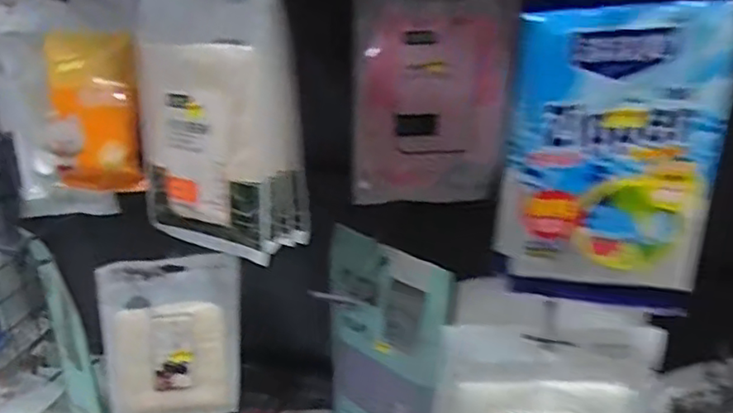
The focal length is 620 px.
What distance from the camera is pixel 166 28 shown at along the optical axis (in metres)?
0.536

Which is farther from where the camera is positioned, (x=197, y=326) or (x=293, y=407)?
(x=293, y=407)

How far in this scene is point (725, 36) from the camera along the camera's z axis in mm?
417

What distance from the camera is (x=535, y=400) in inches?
21.50

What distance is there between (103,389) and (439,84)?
479mm

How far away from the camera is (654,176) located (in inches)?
18.01

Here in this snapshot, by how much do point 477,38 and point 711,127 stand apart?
290 mm

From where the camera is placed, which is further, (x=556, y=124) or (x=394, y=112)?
(x=394, y=112)

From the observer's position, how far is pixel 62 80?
54.0 cm

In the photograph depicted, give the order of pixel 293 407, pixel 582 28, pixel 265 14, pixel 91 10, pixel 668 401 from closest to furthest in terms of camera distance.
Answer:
1. pixel 582 28
2. pixel 265 14
3. pixel 91 10
4. pixel 668 401
5. pixel 293 407

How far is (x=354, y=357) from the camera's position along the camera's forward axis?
73.1 cm

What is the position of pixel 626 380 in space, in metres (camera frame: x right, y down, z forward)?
(0.213, 0.145, 0.535)

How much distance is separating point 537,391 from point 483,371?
0.052m

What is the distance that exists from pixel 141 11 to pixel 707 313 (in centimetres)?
59.2

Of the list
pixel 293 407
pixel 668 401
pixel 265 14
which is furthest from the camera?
pixel 293 407

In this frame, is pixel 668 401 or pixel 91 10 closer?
pixel 91 10

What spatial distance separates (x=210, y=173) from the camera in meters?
0.528

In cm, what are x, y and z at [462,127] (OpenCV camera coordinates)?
(10.1, -8.5, 70.8)

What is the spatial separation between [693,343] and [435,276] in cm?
24.4

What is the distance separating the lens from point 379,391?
2.382ft

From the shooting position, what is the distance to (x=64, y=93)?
54.5 centimetres

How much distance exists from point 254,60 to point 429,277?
28.3cm

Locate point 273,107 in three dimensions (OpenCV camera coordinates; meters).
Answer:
(-0.079, -0.082, 0.521)
